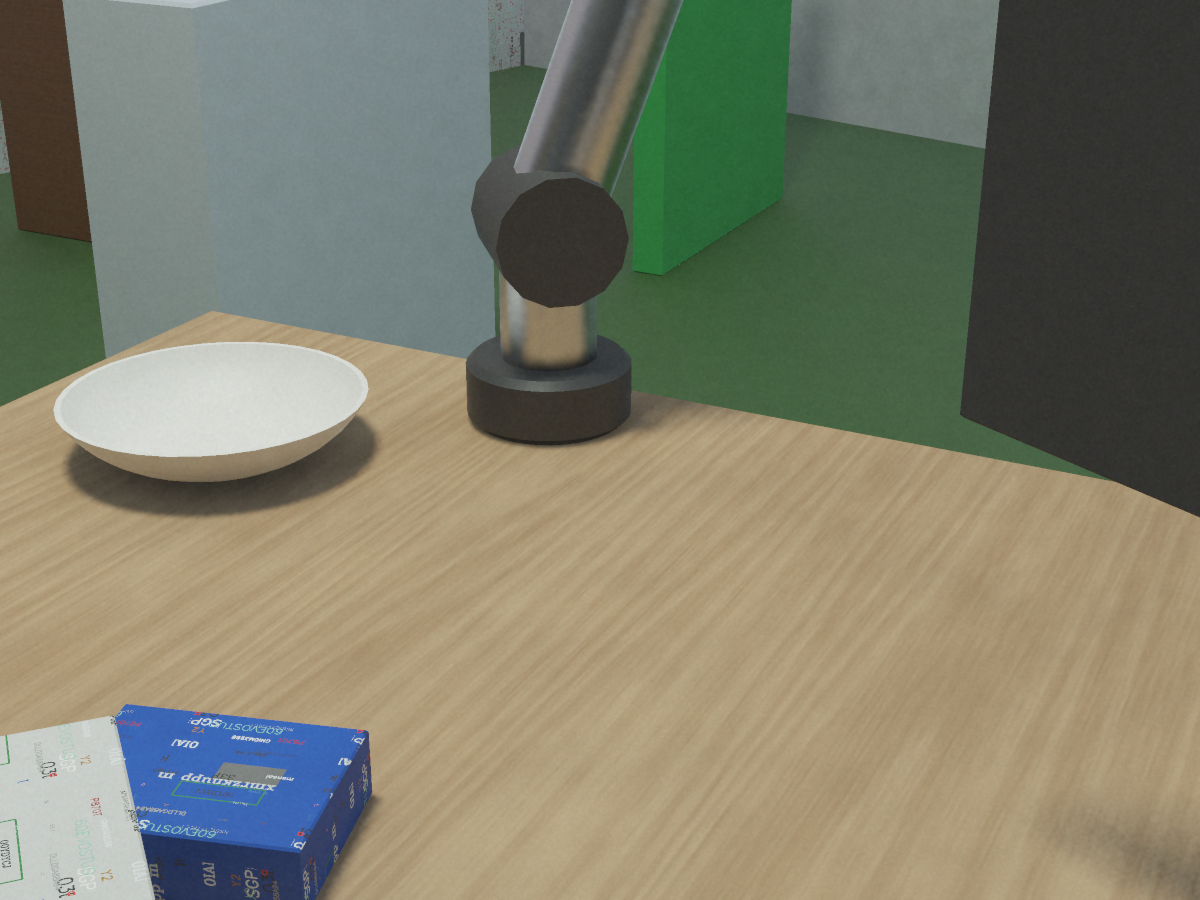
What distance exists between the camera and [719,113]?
340.1 centimetres

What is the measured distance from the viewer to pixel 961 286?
3249 millimetres

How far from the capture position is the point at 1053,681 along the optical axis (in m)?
0.661

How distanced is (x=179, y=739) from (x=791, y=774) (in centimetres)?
21.3

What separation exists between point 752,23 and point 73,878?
3.223 meters

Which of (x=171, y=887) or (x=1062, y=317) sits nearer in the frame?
(x=1062, y=317)

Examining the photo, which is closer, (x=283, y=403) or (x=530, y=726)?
(x=530, y=726)

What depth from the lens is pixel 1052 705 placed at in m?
0.646

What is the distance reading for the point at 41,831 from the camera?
0.447m

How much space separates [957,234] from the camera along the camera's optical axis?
3.567m

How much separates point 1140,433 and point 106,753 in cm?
30.5

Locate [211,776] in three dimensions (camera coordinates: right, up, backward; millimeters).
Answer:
(-127, -107, -555)

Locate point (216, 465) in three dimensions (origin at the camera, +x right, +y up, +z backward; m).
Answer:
(-0.178, -0.007, -0.787)

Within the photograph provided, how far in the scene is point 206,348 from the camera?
91.4 cm

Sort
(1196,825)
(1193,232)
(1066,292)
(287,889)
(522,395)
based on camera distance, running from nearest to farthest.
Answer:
(1193,232) < (1066,292) < (287,889) < (1196,825) < (522,395)

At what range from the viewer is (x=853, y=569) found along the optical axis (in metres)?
0.746

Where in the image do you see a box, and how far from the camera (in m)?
[241, 801], 0.543 m

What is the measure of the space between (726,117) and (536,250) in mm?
2685
